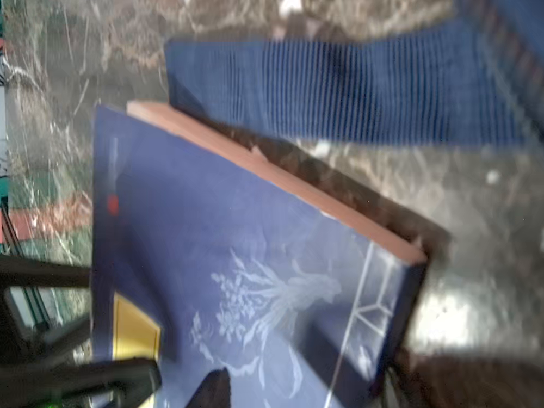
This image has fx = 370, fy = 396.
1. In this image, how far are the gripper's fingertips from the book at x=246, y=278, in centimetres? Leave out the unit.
3.3
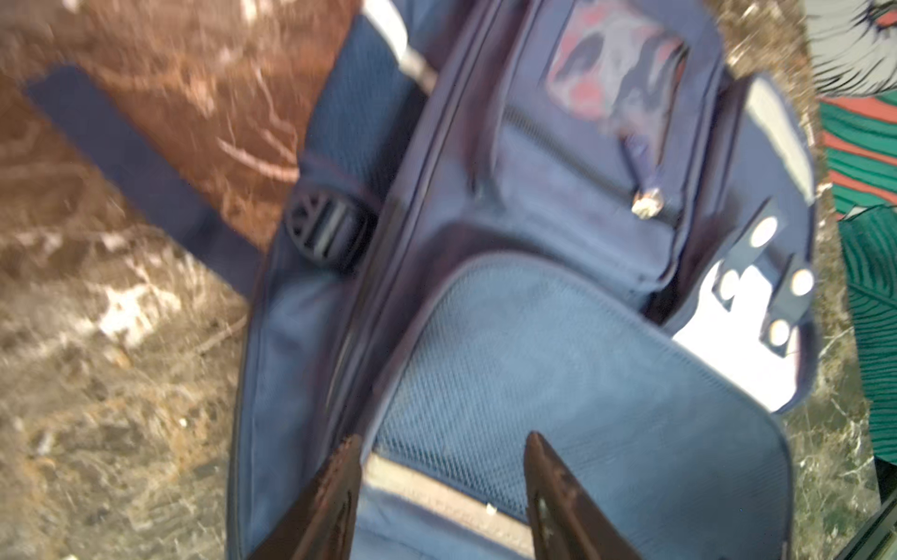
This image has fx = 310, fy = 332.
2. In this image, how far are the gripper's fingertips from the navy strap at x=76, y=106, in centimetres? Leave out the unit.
22.5
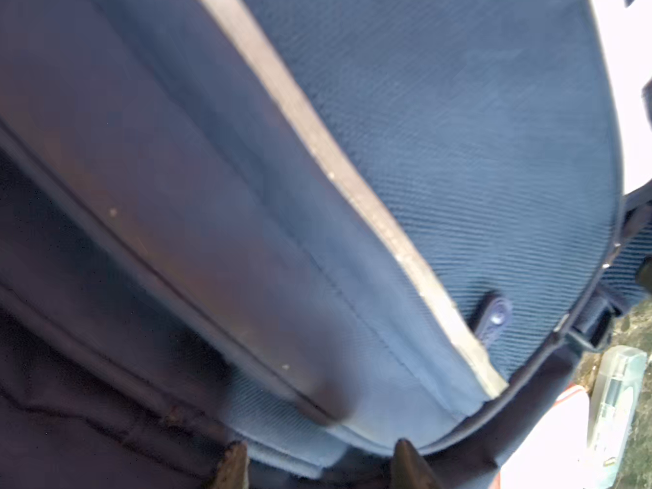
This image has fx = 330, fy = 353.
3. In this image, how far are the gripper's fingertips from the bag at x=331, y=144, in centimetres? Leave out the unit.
8.1
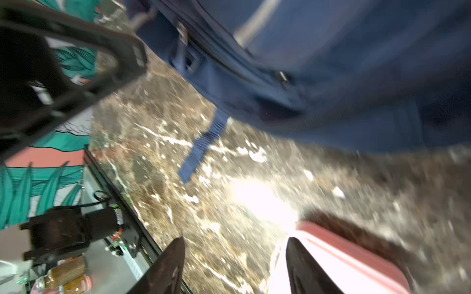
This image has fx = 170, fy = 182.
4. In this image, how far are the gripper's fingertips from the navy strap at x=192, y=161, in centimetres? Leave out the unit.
17.5
